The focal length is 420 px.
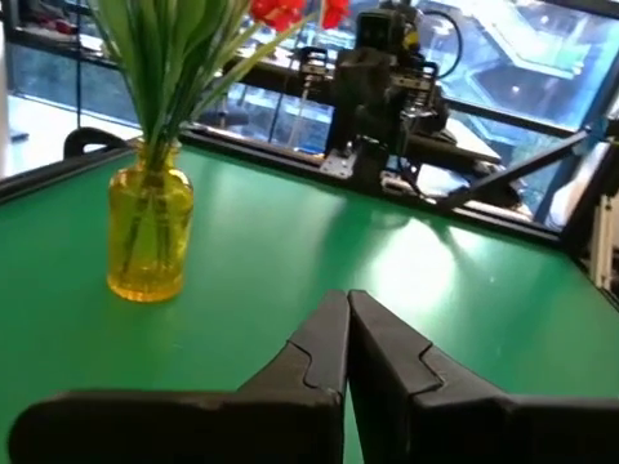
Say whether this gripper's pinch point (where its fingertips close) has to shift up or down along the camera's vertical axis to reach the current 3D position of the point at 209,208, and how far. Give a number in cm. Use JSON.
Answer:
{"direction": "up", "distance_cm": 5.1}

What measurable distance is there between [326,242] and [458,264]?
183 mm

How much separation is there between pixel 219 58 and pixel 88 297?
8.34 inches

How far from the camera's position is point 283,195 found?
63.9 cm

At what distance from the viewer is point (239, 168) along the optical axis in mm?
704

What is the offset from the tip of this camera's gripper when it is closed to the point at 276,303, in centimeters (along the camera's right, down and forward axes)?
(-3.8, 4.6, 27.6)

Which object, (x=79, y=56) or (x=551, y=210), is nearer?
(x=79, y=56)

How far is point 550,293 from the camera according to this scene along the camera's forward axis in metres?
0.55

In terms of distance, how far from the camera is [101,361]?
276mm

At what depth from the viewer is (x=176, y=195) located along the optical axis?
0.30 meters

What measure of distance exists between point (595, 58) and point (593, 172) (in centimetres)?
316.6

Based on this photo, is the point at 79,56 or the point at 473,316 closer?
the point at 473,316

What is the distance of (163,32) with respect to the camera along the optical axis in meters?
0.25

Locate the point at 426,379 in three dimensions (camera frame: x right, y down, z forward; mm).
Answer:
(17, 22, 62)

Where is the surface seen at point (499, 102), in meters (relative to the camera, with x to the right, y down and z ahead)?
(1.509, -1.030, 3.339)

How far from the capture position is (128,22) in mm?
241

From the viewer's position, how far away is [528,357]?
0.41 metres

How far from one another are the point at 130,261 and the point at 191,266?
10.0 cm

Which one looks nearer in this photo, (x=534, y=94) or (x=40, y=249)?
(x=40, y=249)

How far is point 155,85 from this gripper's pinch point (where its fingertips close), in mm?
219

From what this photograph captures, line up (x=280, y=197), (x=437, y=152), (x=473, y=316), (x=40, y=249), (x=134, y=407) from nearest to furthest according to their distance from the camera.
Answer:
(x=134, y=407), (x=40, y=249), (x=473, y=316), (x=280, y=197), (x=437, y=152)

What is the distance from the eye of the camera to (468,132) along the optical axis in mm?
1361

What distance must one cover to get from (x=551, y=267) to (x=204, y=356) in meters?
0.56

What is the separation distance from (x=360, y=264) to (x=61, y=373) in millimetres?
324

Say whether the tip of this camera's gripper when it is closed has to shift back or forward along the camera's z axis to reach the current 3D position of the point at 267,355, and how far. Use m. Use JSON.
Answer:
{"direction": "forward", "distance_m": 0.212}

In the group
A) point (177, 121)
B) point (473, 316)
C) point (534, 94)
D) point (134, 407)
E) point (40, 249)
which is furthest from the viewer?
point (534, 94)

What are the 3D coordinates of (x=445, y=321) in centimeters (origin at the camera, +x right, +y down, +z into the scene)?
(13.8, 9.1, 42.7)
